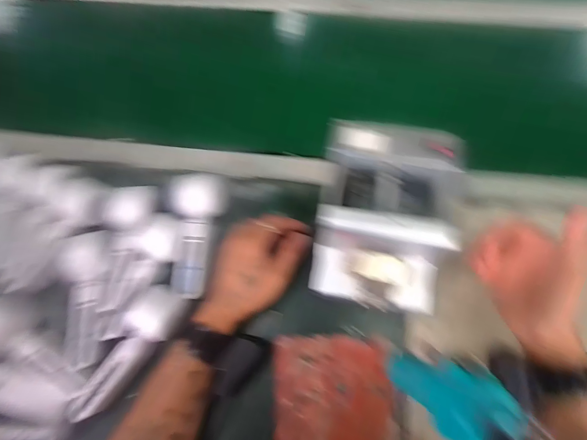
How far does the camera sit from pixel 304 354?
0.396 meters

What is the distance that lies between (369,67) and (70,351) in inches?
24.15

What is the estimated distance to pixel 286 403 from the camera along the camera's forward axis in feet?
1.265

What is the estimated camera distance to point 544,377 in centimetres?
33.9

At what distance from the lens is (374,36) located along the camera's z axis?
56.9 cm

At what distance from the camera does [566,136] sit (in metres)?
1.189

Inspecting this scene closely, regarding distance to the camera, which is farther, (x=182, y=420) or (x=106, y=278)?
(x=106, y=278)

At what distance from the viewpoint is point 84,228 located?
455mm

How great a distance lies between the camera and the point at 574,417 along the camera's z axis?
0.328 m

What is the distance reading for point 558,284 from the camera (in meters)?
0.324

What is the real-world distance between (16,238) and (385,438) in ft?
1.723

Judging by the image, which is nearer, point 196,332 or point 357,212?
point 357,212

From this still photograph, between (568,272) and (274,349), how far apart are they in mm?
311

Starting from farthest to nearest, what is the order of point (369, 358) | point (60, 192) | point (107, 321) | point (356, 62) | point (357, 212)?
point (356, 62), point (60, 192), point (107, 321), point (369, 358), point (357, 212)

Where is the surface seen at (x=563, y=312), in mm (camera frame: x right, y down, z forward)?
(259, 89, 326)

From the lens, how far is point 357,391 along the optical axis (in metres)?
0.376

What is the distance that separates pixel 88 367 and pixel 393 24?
667 mm

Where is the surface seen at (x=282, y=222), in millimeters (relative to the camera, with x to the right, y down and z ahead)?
(-15, 4, 439)

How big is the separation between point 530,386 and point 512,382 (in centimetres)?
1.6

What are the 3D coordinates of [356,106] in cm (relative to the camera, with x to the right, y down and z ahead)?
(11.7, -20.9, 62.8)

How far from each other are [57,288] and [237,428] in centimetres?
29.8

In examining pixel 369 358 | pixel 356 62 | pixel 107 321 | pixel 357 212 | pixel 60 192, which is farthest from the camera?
pixel 356 62
